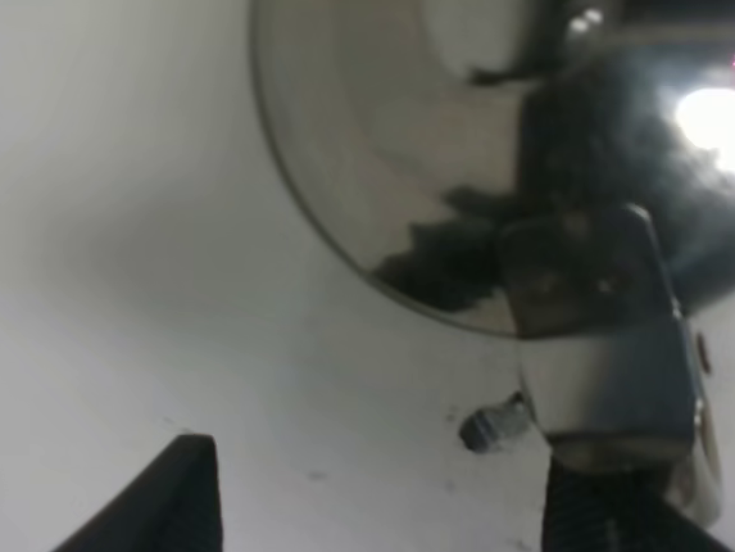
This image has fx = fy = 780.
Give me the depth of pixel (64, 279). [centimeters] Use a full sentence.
The estimated depth of pixel (64, 279) from the camera is 23.7 centimeters.
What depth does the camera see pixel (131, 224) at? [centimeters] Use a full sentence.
From where the picture was taken, pixel (131, 224) is about 22.4 centimeters away.
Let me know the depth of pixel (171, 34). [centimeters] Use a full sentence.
The range from the camera to pixel (171, 34) is 21.0 centimeters.
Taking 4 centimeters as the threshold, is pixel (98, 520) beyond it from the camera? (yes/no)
yes
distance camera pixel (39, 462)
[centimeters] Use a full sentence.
Seen from the camera, pixel (39, 462) lies at a depth of 25.3 centimeters.
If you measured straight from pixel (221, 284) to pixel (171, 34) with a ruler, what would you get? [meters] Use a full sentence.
A straight line from pixel (221, 284) to pixel (171, 34) would be 0.068 meters long.
